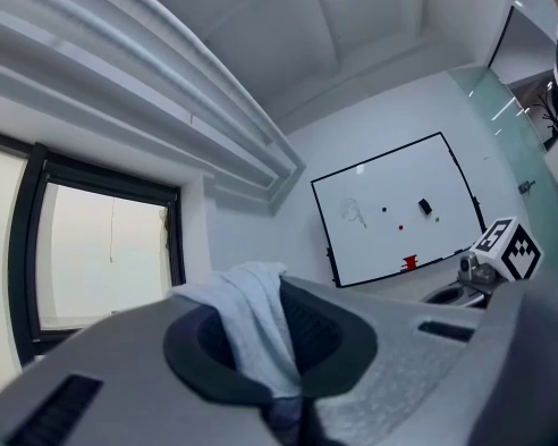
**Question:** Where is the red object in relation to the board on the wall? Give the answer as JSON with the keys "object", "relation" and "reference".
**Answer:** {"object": "red object", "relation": "on the lower part of", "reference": "board"}

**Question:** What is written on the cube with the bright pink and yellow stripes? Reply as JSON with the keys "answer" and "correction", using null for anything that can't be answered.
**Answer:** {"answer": null, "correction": "The cube has no pink and yellow stripes; it has black-and-white square marker patterns."}

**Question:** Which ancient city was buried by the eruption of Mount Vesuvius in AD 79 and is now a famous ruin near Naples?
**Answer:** The city was Pompeii.

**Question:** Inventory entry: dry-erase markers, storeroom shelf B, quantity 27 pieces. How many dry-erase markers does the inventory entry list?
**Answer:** 27 pieces

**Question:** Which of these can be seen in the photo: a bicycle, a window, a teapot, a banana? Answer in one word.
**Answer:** Window

**Question:** Check which of the spot at <282, 171> and the wall whiteboard at <402, 208> is farther from the camera.
**Answer:** the spot at <282, 171>

